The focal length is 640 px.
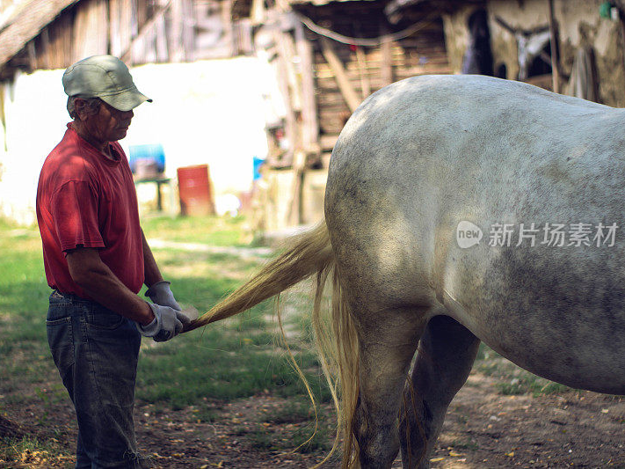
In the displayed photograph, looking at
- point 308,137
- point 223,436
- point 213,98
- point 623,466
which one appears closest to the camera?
point 623,466

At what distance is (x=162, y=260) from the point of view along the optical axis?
29.0 feet

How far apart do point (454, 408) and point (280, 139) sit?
9110 mm

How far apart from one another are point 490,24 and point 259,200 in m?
4.59

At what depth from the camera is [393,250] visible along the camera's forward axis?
2174mm

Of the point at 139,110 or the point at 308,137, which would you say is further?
the point at 139,110

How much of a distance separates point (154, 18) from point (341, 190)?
1517cm

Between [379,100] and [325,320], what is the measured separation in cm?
93

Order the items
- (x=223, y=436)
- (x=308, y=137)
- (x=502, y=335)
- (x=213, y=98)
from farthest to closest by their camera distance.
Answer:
(x=213, y=98)
(x=308, y=137)
(x=223, y=436)
(x=502, y=335)

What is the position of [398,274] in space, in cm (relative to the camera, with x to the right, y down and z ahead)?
(29, 14, 218)

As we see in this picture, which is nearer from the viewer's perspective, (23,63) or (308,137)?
(308,137)

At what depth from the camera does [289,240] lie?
268 centimetres

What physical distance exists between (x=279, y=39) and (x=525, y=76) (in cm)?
446

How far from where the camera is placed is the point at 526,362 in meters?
1.95

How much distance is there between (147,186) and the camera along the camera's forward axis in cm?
1530

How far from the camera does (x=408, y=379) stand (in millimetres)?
2588

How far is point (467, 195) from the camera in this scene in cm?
202

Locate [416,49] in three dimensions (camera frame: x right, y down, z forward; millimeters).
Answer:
(1683, -2997, 10481)

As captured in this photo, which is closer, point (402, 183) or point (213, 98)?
point (402, 183)

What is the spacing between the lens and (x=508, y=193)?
191 centimetres

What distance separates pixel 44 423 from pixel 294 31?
7.92 m

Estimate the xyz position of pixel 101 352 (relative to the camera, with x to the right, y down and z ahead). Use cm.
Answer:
(-74, 41, 225)

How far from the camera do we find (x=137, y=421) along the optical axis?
360 centimetres
